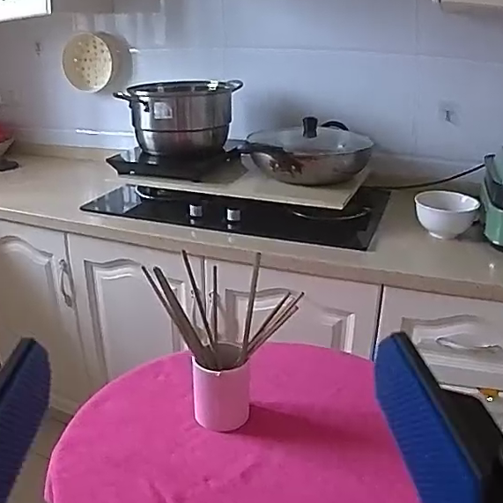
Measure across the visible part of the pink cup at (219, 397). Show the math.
Actual size ≈ 7.7 cm
Edges: (194, 397), (248, 397)
Size in the image = 248 − 194 = 54 px
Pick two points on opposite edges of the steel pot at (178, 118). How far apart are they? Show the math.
Actual size ≈ 19.8 cm
Edges: (178, 81), (179, 156)
Size in the image = √((179 − 178)² + (156 − 81)²) = 75 px
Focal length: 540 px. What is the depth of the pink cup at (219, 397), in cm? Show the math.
Distance = focal length × actual size ÷ size in the image = 540 × 7.7 ÷ 54 = 77.0 cm
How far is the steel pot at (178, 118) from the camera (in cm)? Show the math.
Distance = focal length × actual size ÷ size in the image = 540 × 19.8 ÷ 75 = 142.6 cm
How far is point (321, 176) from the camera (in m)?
1.267
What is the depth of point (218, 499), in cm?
60.9
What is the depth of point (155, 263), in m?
1.301
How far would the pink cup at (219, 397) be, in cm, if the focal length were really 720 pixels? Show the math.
Distance = focal length × actual size ÷ size in the image = 720 × 7.7 ÷ 54 = 102.7 cm
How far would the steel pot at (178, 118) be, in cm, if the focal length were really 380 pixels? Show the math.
Distance = focal length × actual size ÷ size in the image = 380 × 19.8 ÷ 75 = 100.3 cm
